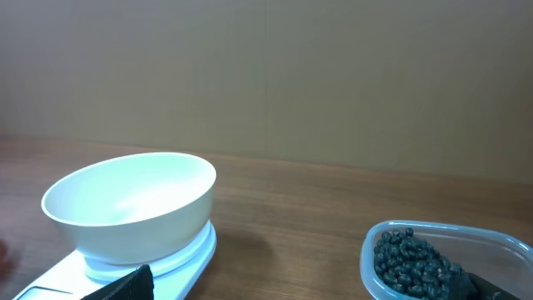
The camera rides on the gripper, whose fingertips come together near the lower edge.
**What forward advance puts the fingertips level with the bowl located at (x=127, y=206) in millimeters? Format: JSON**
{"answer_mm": 264}

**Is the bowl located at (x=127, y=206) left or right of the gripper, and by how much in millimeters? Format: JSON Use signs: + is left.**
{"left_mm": 225}

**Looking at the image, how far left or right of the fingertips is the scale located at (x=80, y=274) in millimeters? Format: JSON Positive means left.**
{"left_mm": 232}

